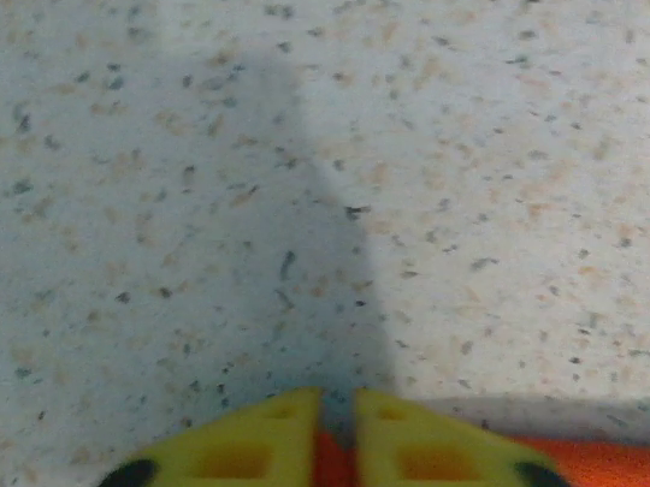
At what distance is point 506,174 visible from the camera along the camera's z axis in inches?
4.04

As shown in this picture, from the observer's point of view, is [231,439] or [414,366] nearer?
[231,439]

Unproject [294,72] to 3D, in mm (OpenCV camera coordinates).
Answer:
(-7, -37, 101)

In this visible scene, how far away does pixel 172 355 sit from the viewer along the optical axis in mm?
98

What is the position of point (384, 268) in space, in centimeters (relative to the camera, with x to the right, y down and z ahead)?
(1.3, 0.5, 10.1)

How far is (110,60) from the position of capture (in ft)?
0.323

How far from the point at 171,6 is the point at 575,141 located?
0.093m

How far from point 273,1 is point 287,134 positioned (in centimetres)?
2.9

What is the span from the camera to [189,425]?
98mm

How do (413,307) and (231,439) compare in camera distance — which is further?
(413,307)

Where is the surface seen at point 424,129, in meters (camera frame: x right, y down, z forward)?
(0.022, -0.025, 0.102)

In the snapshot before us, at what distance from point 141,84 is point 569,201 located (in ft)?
0.317

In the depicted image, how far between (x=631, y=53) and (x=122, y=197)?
0.117m

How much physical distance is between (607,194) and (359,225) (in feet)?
0.185

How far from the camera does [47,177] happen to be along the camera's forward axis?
0.097 m

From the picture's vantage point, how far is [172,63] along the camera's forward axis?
99mm

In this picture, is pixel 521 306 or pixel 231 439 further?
pixel 521 306

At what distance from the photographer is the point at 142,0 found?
0.099 metres

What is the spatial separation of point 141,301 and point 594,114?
0.107m

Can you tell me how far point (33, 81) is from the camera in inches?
3.84

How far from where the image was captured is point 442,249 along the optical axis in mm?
102
